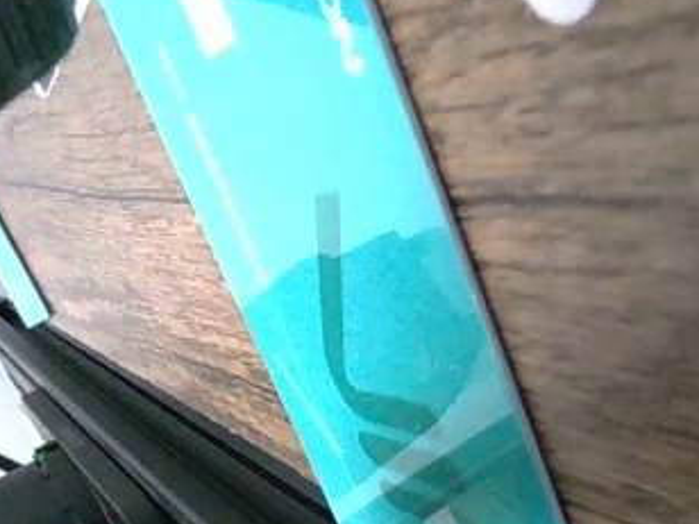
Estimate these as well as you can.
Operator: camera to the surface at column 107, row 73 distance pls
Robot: 12.0cm
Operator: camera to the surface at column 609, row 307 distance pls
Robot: 5.2cm
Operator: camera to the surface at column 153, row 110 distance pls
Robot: 10.8cm
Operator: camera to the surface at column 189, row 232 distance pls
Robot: 12.0cm
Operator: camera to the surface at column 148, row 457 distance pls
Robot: 26.6cm
